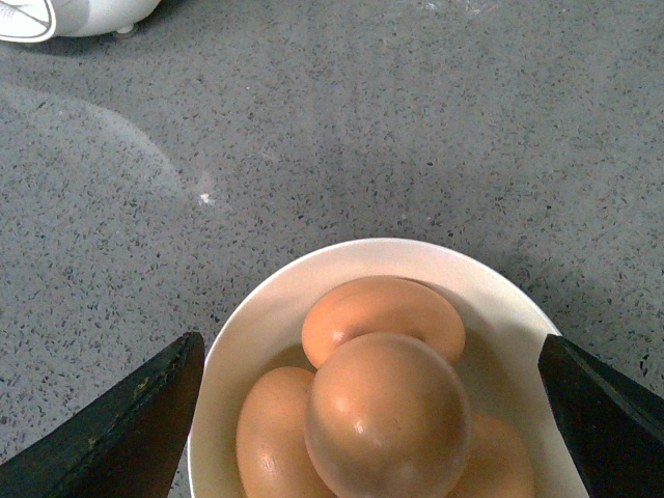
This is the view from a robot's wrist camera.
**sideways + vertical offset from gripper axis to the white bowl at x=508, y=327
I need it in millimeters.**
Right by 51 mm, down by 20 mm.

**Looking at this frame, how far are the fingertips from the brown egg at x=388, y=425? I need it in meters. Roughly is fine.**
0.02 m.

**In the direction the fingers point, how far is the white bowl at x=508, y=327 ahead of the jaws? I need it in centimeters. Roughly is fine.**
3 cm.

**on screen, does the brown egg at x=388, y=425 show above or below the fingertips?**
Below.

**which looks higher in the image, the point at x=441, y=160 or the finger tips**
The point at x=441, y=160.

